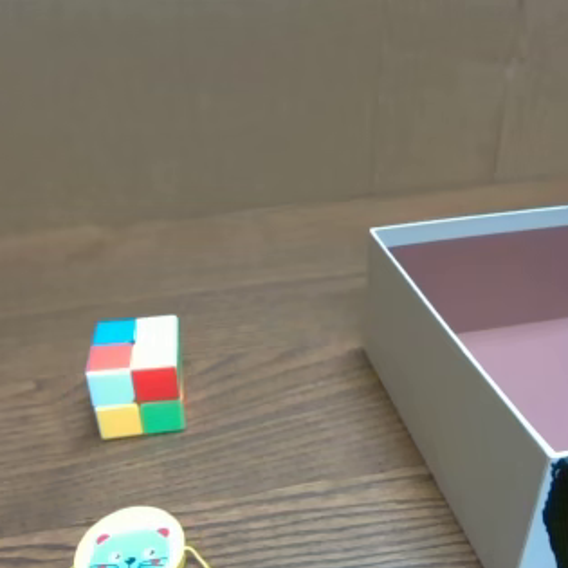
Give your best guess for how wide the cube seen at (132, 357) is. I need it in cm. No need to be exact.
5
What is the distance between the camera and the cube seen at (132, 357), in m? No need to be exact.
0.32
